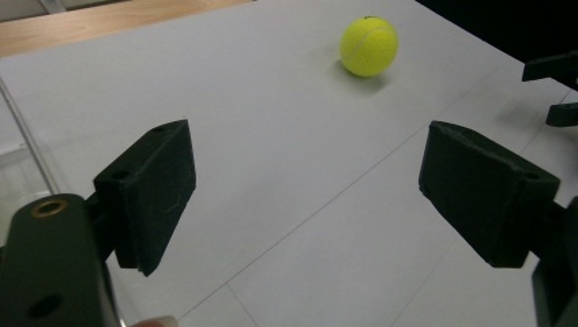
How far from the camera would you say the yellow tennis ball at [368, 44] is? 0.319 m.
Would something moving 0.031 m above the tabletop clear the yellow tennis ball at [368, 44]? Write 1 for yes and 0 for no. 0
